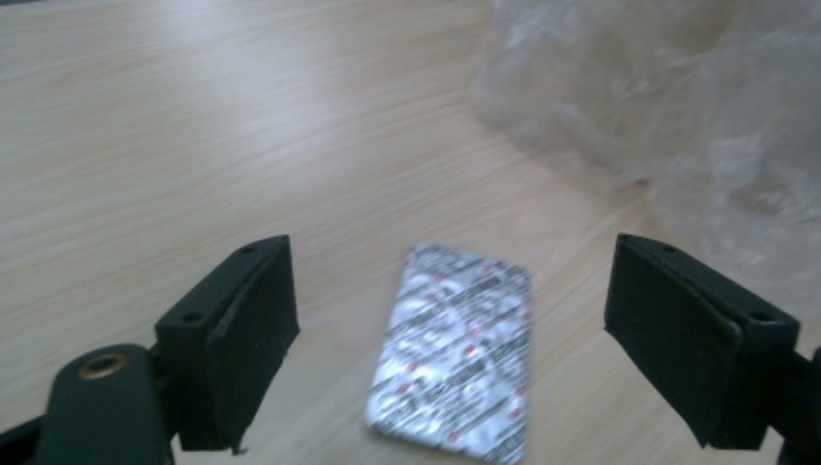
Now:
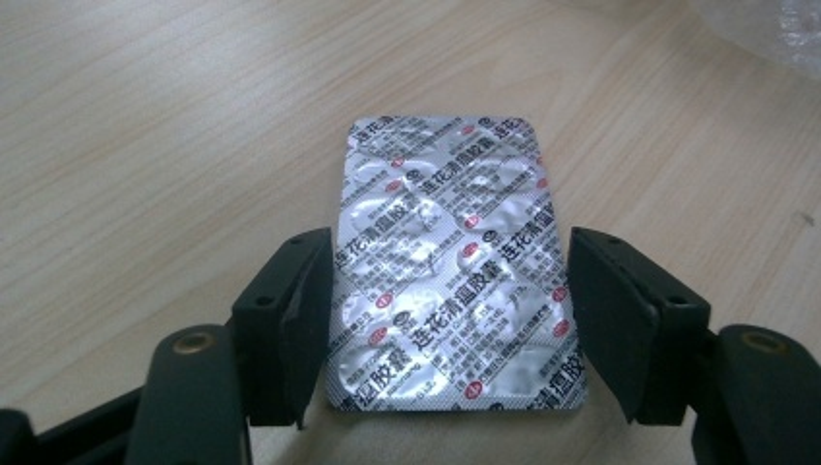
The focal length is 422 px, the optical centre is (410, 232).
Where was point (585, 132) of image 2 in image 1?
[568, 281]
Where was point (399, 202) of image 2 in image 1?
[433, 307]
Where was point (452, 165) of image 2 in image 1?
[471, 290]
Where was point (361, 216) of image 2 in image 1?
[407, 310]
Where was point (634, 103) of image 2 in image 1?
[606, 267]
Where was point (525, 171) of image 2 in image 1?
[518, 305]
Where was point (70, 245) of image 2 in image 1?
hidden
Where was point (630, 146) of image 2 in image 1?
[596, 297]
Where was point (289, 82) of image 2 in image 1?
[377, 201]
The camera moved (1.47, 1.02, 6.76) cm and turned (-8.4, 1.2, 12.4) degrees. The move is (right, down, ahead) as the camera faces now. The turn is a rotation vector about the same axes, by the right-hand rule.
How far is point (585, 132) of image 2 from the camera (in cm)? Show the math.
Same point in image 1: (568, 281)
Lens distortion: small
With the camera's turn undone = (568, 281) rotated by (8.4, -1.2, -12.4) degrees = (558, 185)
Shift in y = 185 − 132 = 53 px
Pixels from centre = 185 − 232 = -47 px
Depth = (focal length × move down − pixels from centre × move ahead) ÷ shift = (422 × 1.02 − (-47) × 6.76) ÷ 53 = (430.44 − (-317.72)) ÷ 53 = 748.16 ÷ 53 = 14.1 cm
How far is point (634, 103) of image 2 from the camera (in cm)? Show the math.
Same point in image 1: (606, 267)
Lens distortion: small
With the camera's turn undone = (606, 267) rotated by (8.4, -1.2, -12.4) degrees = (593, 164)
Shift in y = 164 − 103 = 61 px
Pixels from centre = 164 − 232 = -68 px
Depth = (focal length × move down − pixels from centre × move ahead) ÷ shift = (422 × 1.02 − (-68) × 6.76) ÷ 61 = (430.44 − (-459.68)) ÷ 61 = 890.12 ÷ 61 = 14.6 cm
